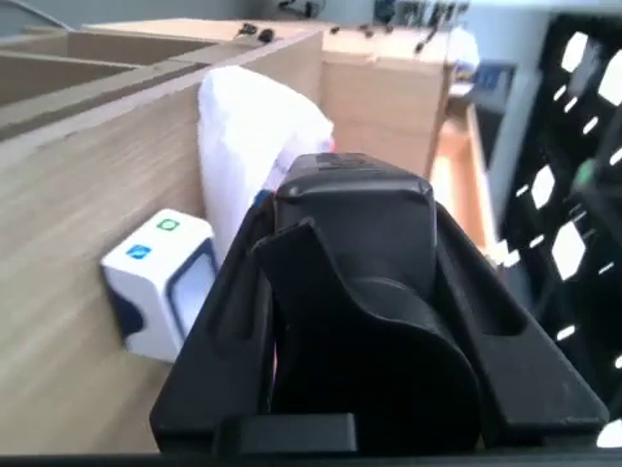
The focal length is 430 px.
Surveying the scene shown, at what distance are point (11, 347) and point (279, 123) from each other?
0.293 m

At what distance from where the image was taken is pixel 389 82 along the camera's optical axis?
34.62 inches

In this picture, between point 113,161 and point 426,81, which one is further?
point 426,81

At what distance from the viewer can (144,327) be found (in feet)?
1.249

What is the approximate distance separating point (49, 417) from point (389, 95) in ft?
2.624

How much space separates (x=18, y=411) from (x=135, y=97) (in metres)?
0.275

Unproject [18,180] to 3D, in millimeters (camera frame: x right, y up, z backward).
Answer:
(-188, 34, -270)

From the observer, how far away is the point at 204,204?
0.508 m

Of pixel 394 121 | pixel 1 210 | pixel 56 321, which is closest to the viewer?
pixel 1 210

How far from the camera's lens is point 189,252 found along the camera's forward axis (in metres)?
0.385

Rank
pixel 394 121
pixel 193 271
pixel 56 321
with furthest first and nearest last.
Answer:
1. pixel 394 121
2. pixel 193 271
3. pixel 56 321

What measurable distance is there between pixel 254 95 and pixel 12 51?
2.404 feet

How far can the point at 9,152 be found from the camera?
0.268 meters

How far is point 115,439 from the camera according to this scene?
433 mm

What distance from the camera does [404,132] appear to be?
91.4 cm

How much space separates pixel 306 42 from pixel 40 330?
0.673 metres

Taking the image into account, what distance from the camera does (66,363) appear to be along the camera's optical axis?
34.2cm

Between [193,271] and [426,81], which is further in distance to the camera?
[426,81]

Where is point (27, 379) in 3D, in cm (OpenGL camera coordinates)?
(-20.7, -10.7, -30.6)

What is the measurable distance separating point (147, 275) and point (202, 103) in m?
0.200

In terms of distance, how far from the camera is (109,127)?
340 mm

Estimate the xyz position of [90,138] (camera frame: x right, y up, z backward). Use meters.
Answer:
(-0.169, 0.073, -0.322)

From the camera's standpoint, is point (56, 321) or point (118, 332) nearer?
point (56, 321)
